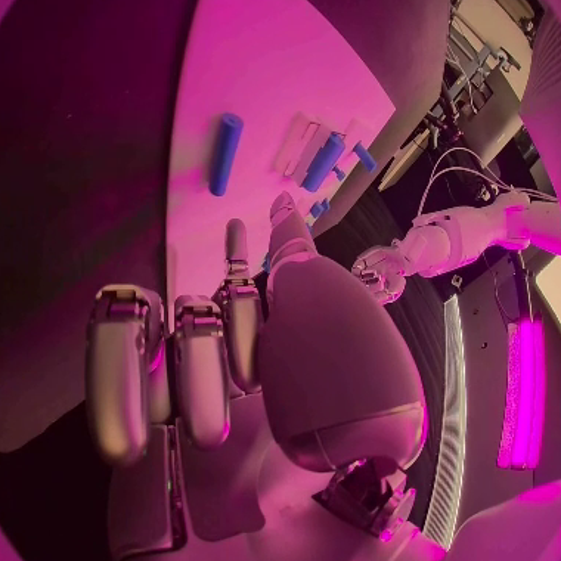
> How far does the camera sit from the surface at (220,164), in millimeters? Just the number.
119
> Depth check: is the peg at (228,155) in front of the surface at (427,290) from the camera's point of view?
Yes
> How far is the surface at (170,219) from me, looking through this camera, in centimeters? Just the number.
14
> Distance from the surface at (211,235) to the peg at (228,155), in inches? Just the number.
4
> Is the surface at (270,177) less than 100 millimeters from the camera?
No
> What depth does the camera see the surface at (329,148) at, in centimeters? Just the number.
18
